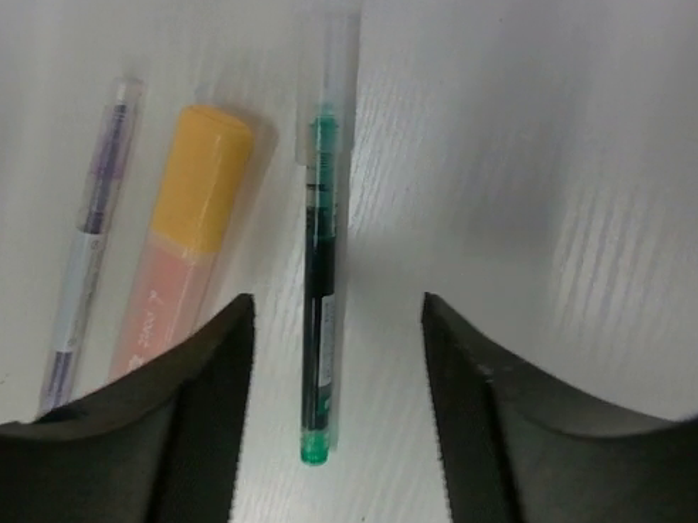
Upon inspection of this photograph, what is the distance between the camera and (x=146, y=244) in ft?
0.579

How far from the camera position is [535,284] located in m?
0.159

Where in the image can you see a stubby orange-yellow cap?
(207, 173)

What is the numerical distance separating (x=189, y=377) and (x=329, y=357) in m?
0.091

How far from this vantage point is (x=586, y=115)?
0.146m

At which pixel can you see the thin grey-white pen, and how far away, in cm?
[84, 258], 19.4 cm

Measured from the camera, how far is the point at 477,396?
87 mm

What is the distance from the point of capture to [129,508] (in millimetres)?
62

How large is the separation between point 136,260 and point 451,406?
0.131 meters

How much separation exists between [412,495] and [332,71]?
0.449 feet

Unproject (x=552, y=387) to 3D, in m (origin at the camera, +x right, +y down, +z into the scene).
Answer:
(0.032, 0.020, 0.087)

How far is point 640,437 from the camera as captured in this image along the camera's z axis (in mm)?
43

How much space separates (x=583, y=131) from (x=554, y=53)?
22mm

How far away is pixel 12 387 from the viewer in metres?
0.222

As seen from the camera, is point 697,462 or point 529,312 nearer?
point 697,462

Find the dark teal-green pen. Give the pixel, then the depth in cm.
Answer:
(317,301), 17.1 cm

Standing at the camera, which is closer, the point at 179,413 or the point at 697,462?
the point at 697,462

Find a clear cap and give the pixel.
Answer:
[334,74]

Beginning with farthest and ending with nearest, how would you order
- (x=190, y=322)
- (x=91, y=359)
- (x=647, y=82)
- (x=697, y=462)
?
(x=91, y=359), (x=190, y=322), (x=647, y=82), (x=697, y=462)

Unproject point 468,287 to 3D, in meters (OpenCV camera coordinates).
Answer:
(0.035, 0.007, 0.165)

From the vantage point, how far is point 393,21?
0.503 feet

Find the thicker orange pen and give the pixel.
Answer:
(162,301)
